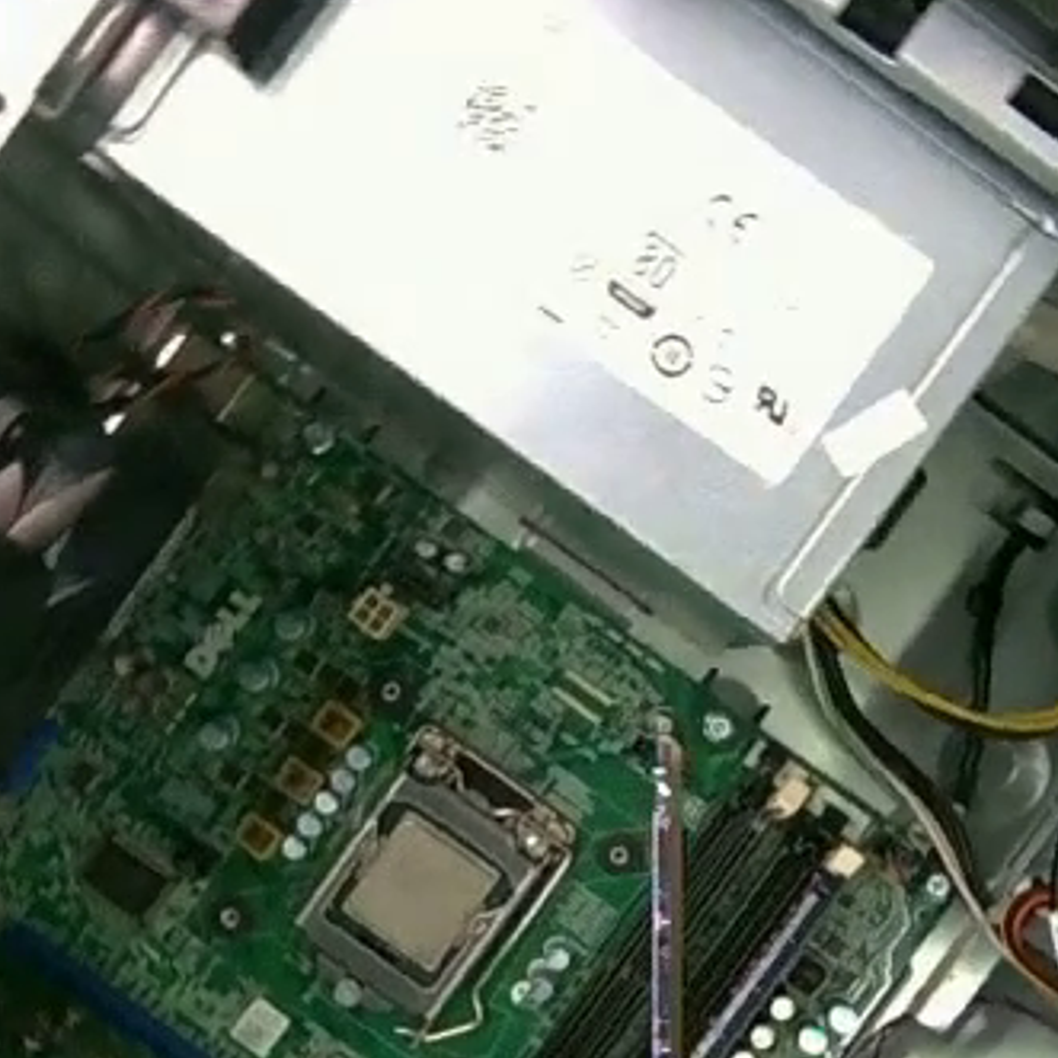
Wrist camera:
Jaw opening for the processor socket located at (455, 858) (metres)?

0.047 metres

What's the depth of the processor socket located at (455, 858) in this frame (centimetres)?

33.4 centimetres

